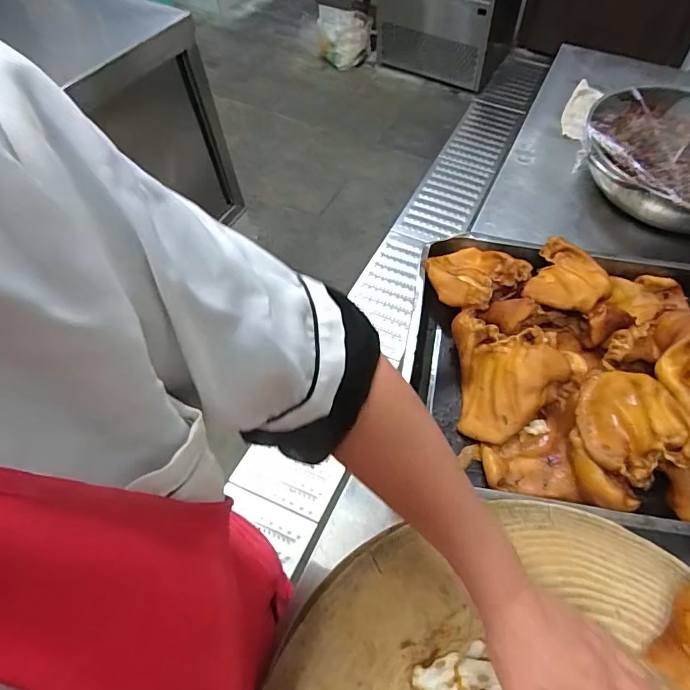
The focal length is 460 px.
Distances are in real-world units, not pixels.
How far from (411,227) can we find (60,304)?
1931mm

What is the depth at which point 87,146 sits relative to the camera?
179mm

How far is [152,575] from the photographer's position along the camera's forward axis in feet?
0.67

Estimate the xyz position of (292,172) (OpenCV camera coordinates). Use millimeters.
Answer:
(-233, -864, 2337)

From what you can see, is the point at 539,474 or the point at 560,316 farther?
the point at 560,316

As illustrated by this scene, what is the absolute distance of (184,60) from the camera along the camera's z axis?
55.73 inches

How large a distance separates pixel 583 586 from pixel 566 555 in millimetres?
27

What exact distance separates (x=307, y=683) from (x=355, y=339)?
287mm

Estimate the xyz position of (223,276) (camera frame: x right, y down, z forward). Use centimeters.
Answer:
(-5.5, -3.3, 22.9)

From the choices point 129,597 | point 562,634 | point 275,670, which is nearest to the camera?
point 129,597

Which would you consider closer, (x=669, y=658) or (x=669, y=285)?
(x=669, y=658)

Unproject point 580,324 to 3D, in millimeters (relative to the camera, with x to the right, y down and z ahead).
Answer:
(328, -29, 592)

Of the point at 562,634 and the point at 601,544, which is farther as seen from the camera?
the point at 601,544

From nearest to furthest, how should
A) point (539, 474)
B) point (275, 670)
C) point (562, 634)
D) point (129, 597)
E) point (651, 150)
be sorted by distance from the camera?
point (129, 597), point (562, 634), point (275, 670), point (539, 474), point (651, 150)

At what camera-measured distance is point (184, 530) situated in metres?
0.22

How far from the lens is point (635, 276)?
65.0 cm

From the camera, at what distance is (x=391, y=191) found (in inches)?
83.09

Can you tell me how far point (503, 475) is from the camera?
0.51 m

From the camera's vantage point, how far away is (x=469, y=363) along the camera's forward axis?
1.888 feet

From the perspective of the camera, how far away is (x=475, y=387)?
57.5cm

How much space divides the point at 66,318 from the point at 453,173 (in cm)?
218.9

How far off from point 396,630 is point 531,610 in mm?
124

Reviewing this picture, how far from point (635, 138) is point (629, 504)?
68.8cm
